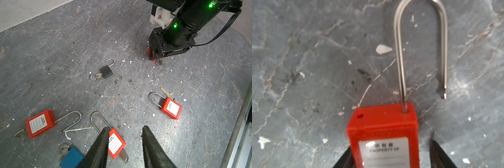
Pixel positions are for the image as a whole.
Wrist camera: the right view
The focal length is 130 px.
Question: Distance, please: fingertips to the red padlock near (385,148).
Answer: Distance from the claw tips to the red padlock near (385,148) is estimated at 2.7 centimeters.

